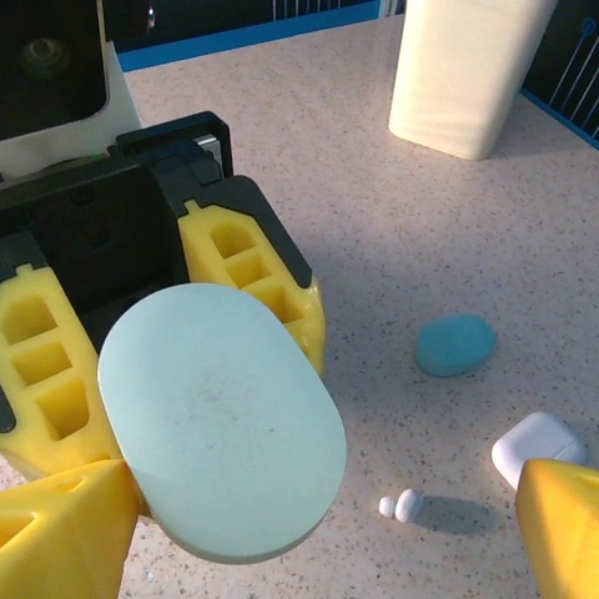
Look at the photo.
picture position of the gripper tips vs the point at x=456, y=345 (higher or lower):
Lower
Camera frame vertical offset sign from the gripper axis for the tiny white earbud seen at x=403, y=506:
Down
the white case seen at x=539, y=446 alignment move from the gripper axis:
Right: 14.2 cm; down: 15.2 cm
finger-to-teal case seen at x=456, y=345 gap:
28.2 cm
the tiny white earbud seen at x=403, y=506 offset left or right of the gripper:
Right: 4.9 cm
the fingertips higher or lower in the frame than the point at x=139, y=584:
Higher
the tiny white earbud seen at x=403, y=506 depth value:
29.9 cm
